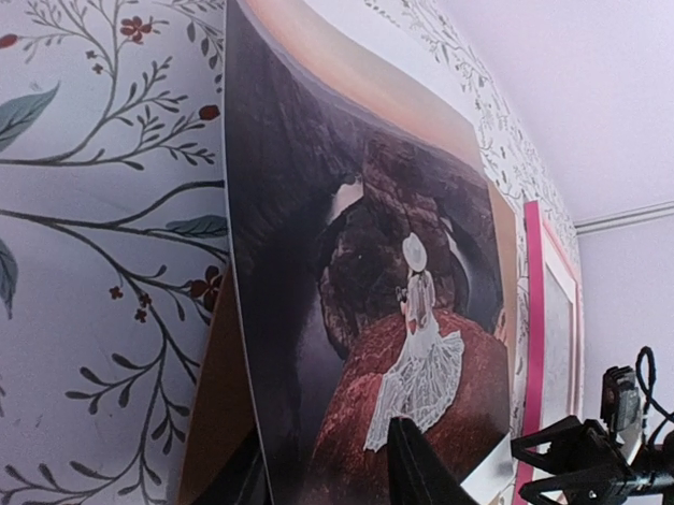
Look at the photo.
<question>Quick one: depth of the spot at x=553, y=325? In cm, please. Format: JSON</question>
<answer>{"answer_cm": 47.2}</answer>
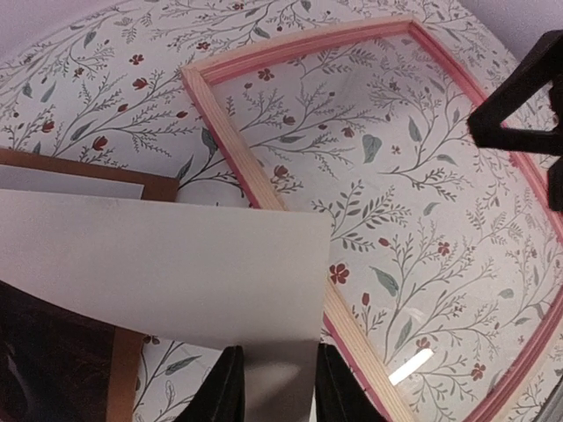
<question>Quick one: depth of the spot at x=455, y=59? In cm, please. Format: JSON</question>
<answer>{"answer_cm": 32.3}</answer>
